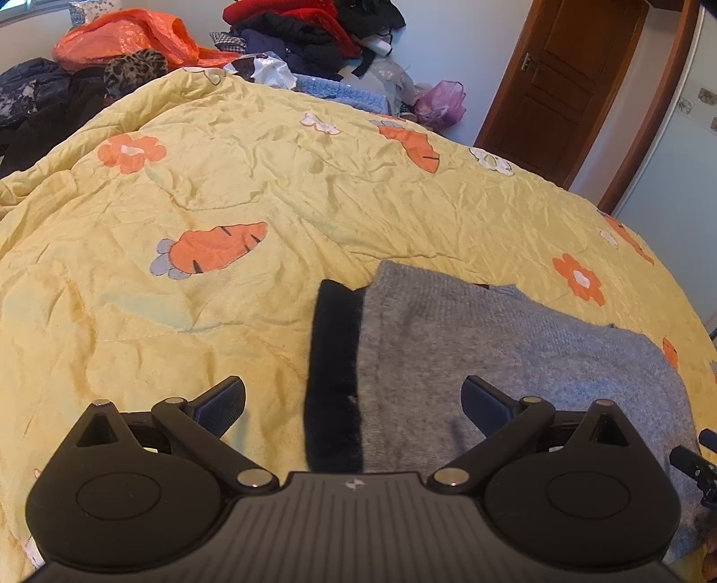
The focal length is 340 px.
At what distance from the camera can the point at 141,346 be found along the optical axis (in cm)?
16.4

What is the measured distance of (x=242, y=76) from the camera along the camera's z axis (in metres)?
0.598

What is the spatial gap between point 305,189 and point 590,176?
2722mm

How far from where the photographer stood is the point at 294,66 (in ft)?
3.970

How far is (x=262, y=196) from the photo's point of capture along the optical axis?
295 mm

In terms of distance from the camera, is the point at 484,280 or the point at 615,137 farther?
the point at 615,137

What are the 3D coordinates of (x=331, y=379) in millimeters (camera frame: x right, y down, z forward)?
(-11, 42, 171)

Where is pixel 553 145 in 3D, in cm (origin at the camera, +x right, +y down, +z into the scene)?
(152.5, -116.5, 204.3)

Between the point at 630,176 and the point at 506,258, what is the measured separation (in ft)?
4.572

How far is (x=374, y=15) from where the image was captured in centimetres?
137.6

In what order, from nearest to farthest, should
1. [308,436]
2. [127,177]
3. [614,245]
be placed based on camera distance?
[308,436], [127,177], [614,245]

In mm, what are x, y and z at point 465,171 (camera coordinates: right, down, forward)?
(175, -199, 480)

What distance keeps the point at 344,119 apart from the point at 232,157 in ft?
0.812

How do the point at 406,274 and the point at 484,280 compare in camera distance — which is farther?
the point at 484,280

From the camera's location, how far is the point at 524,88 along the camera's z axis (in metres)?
1.777

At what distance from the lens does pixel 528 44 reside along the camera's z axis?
5.051 feet

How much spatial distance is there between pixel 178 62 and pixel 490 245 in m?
0.724

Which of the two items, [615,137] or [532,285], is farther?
[615,137]

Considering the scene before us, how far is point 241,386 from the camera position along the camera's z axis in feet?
0.416

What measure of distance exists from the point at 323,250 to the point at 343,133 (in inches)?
10.48

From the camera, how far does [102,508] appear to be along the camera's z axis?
3.9 cm

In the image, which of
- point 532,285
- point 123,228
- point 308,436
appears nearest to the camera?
point 308,436

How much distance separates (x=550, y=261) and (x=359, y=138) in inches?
12.34
